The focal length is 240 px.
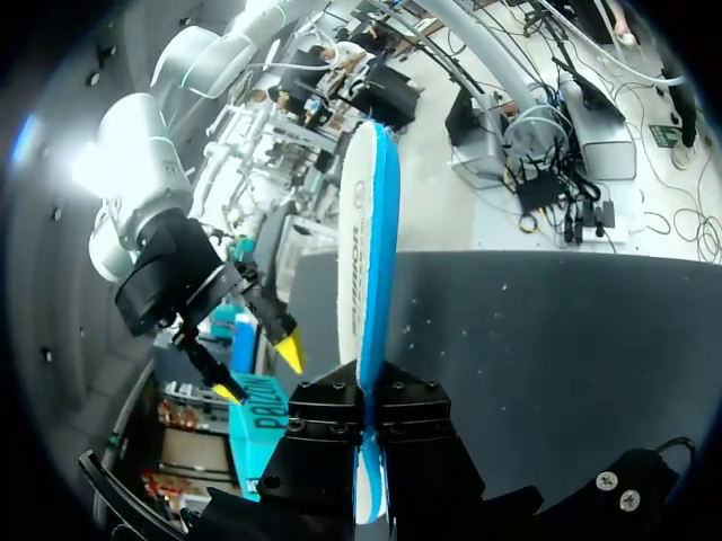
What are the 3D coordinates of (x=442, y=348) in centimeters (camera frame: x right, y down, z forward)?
(8.5, 8.2, 25.5)

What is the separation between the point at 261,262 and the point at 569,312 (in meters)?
1.73

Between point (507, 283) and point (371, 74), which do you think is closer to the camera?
point (507, 283)

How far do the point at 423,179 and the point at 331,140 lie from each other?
40.06 inches

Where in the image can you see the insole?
(367, 248)

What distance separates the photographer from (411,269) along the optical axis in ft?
1.09

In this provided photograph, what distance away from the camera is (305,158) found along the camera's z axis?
11.764 feet

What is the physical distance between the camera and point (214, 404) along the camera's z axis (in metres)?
2.71

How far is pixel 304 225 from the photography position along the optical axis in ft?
4.54

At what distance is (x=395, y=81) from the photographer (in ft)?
5.16

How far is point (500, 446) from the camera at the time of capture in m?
0.16

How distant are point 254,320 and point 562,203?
5.806 feet

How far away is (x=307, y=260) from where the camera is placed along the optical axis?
28.11 inches

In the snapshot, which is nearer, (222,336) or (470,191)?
(470,191)

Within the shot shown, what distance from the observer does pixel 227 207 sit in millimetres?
1759

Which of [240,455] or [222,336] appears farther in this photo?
[222,336]

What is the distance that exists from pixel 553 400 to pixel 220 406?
405.2cm

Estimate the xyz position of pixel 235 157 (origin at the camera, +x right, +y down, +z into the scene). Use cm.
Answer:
(-95.9, -86.6, 136.7)
